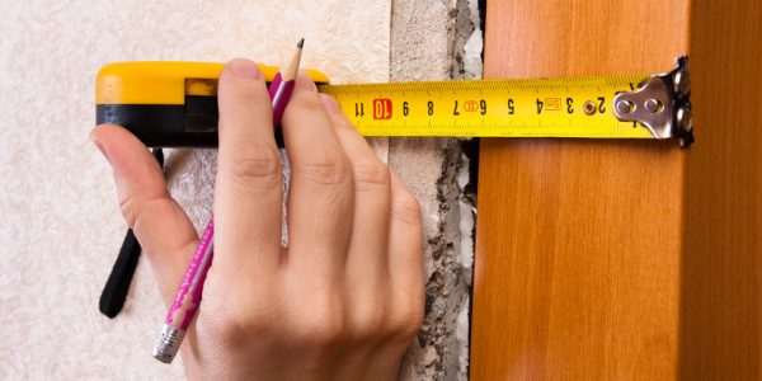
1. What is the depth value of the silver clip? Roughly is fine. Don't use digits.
Thirty-one centimetres
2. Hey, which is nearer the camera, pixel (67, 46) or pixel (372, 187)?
Pixel (372, 187)
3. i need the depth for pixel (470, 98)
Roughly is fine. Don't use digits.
Thirty-four centimetres
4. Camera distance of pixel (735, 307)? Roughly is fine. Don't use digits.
Thirty-six centimetres
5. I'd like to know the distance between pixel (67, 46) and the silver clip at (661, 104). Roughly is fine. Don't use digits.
Twenty-seven centimetres
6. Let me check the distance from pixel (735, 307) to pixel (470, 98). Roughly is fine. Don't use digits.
Twelve centimetres
